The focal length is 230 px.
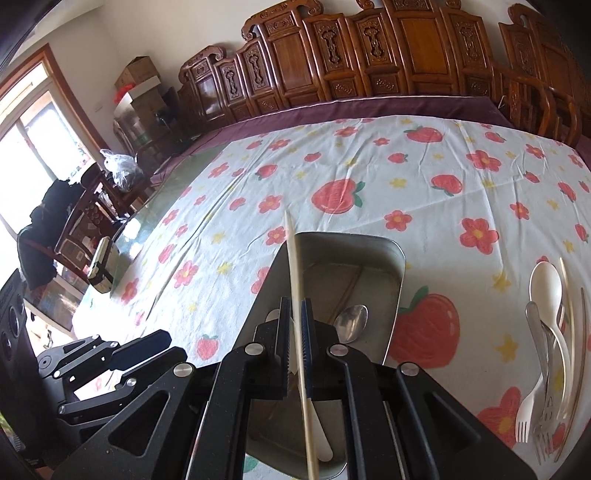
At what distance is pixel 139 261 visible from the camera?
44.8 centimetres

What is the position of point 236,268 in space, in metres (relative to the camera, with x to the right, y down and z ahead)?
(-0.082, 0.028, 0.314)

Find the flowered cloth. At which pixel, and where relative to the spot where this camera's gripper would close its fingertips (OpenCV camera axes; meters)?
[425, 192], offset (0.182, -0.116, 0.144)

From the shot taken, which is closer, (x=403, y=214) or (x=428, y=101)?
(x=403, y=214)

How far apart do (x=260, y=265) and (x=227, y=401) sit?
251mm

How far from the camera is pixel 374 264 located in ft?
0.739

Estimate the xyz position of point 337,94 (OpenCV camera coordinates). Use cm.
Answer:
(22.5, -80.7, 97.2)

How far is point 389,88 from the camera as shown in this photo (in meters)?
0.824

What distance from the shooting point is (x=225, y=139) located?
3.765ft

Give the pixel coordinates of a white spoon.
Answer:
[320, 432]

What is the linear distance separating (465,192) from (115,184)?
2.041m

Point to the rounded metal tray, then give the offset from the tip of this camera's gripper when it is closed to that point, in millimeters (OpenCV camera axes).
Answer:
(395, 295), offset (100, 10, 78)

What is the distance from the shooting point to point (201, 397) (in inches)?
2.46

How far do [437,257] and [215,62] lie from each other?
168.5 cm

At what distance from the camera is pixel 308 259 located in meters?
0.255

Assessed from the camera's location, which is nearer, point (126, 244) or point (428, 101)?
point (126, 244)

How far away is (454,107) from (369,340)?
0.950 metres

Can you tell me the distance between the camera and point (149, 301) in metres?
0.344

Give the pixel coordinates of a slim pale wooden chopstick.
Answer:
[300,318]

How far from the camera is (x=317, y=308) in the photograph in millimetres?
233

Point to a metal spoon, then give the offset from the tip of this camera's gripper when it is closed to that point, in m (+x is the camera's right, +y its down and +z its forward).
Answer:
(353, 321), offset (0.052, 0.028, 0.063)
